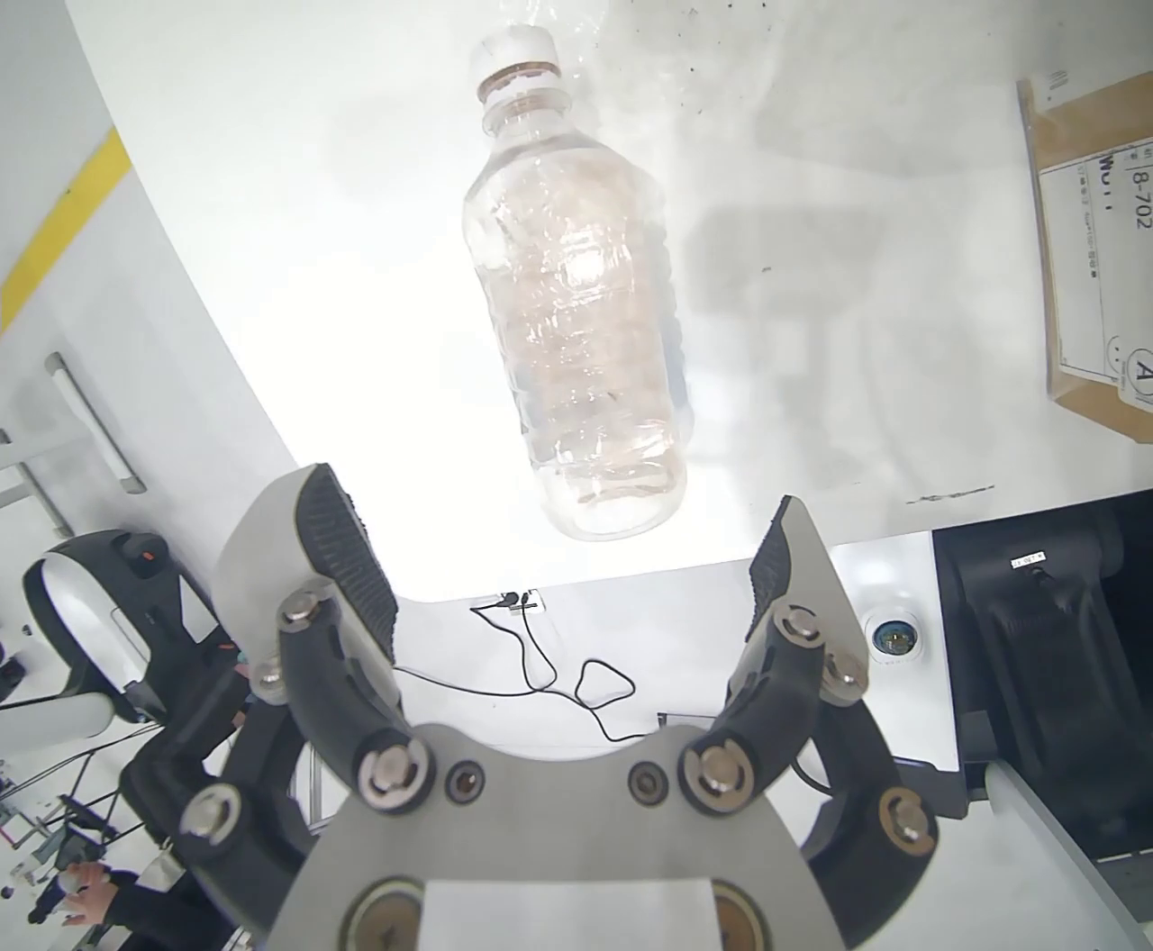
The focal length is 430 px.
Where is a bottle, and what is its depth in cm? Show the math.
Location: (577, 297)
Edges: (507, 27), (654, 527)
Apparent size = sqrt((654 - 507)^2 + (527 - 27)^2) = 521 px
Physical size ≈ 18.3 cm
Depth = focal length * physical size / apparent size = 430 * 18.3 / 521 = 15.1 cm
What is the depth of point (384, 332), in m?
0.23
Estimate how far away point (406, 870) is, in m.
0.05
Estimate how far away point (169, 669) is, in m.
1.29
